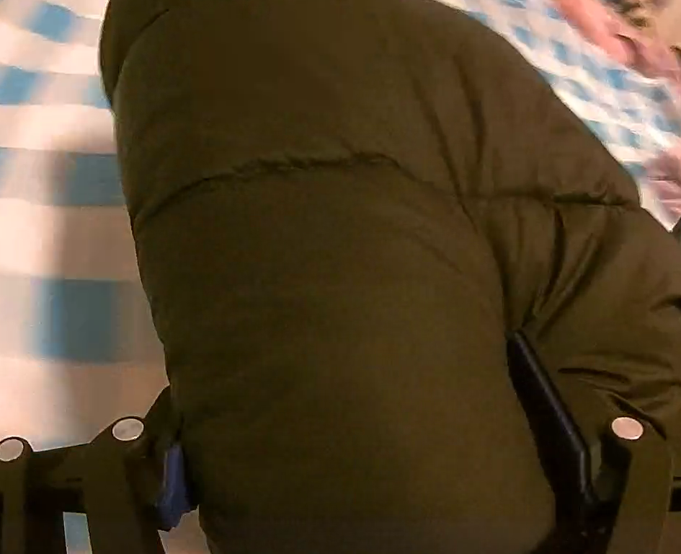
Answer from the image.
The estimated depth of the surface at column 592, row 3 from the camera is 94 cm.
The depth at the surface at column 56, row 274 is 25 cm.
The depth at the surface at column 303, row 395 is 8 cm.
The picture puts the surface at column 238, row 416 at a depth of 8 cm.
